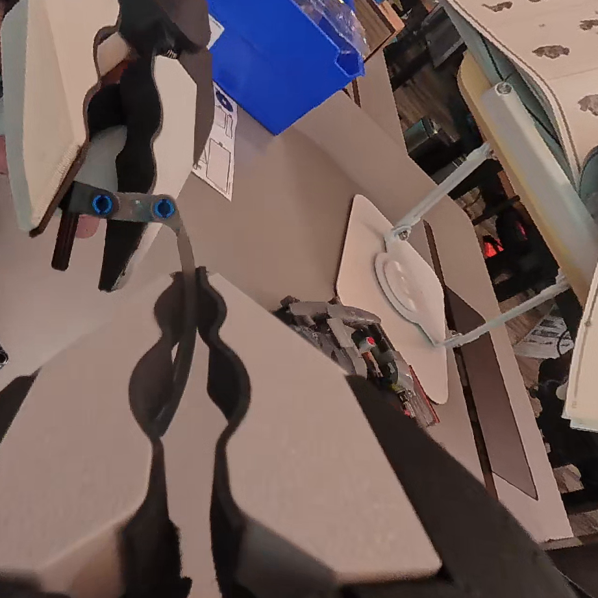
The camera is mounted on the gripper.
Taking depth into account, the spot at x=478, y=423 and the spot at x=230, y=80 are 0.43 m apart.
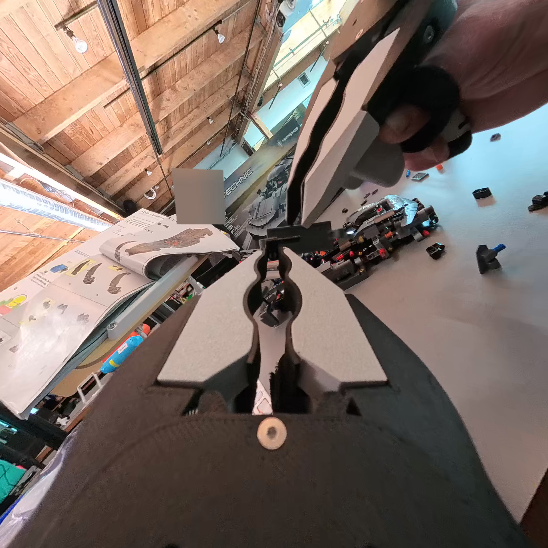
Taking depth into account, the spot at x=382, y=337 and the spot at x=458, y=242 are 0.22 m apart.
